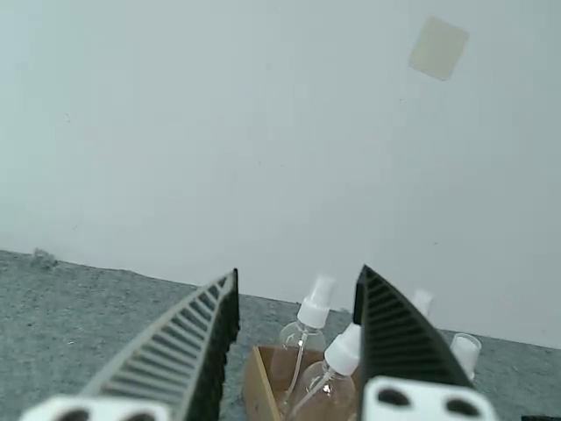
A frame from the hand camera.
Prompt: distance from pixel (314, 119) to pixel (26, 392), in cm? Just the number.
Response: 41.5

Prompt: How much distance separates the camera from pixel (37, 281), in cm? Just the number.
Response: 46.6

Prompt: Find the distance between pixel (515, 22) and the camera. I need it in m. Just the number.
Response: 0.499

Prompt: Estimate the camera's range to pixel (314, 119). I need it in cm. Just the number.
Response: 51.5

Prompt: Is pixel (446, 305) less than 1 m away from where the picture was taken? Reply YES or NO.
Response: YES.

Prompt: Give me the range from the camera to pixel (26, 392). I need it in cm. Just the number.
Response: 32.1

